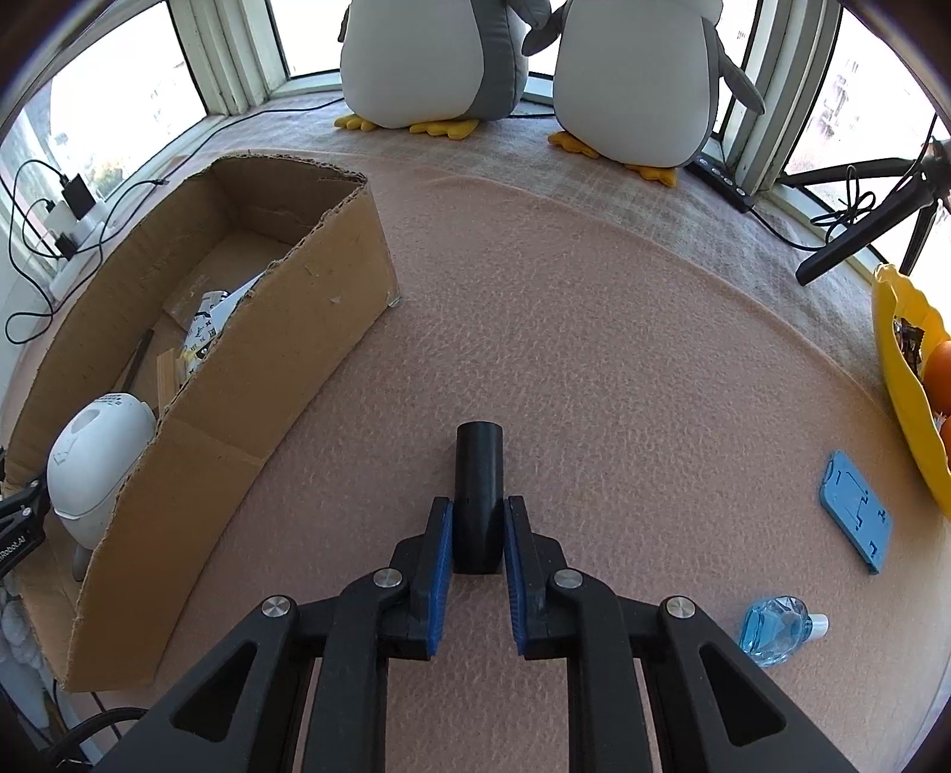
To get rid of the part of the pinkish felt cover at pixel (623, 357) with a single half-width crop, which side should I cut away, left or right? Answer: Right.
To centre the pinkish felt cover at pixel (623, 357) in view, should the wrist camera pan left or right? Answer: Right.
